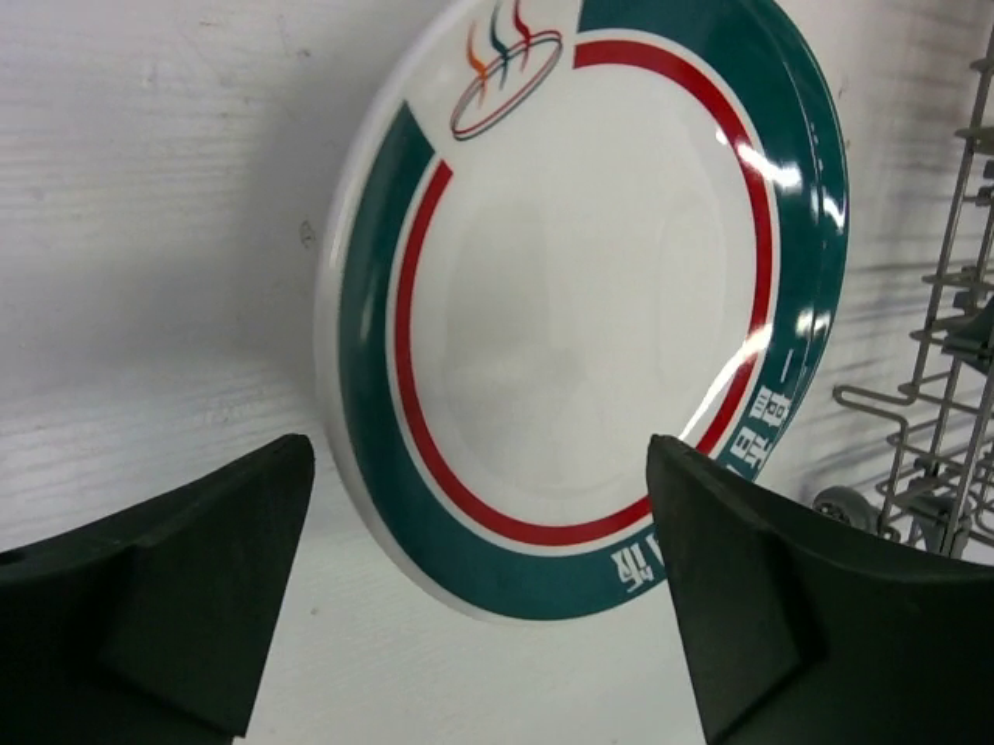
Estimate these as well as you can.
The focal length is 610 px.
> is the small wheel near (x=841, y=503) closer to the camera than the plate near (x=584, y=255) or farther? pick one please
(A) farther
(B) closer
(A) farther
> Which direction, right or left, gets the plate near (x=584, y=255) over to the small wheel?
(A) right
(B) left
(A) right
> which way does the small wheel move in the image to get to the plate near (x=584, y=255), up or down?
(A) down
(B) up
(B) up
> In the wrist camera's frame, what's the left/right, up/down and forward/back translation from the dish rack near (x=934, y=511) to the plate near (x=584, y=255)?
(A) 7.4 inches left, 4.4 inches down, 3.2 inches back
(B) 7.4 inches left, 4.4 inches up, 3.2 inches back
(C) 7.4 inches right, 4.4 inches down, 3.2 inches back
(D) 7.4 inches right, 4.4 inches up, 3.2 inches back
(B) 7.4 inches left, 4.4 inches up, 3.2 inches back
